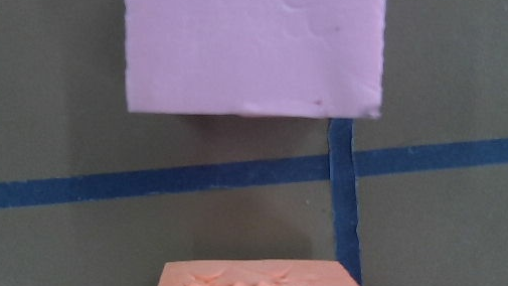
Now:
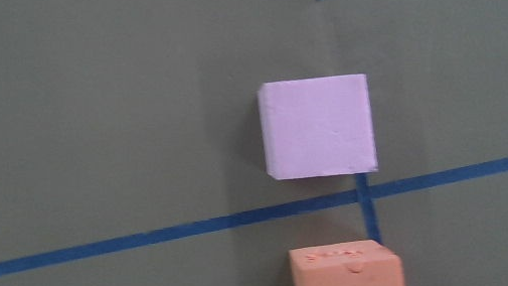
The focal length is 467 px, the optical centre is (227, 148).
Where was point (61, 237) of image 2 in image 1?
out of view
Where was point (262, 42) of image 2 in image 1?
out of view
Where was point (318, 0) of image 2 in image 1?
out of view
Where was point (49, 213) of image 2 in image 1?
out of view
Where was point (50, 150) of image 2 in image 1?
out of view
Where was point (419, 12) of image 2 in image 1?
out of view
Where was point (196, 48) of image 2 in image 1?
out of view
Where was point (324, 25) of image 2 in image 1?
out of view
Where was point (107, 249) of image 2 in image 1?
out of view
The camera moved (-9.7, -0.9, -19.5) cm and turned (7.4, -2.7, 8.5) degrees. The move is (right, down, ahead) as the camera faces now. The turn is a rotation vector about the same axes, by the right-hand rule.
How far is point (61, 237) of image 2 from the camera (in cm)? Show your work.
Match in image 1: out of view, so can't triangulate
Depth ≈ 37.1 cm
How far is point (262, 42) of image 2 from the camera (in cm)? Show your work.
Match in image 1: out of view, so can't triangulate
Depth ≈ 37.0 cm
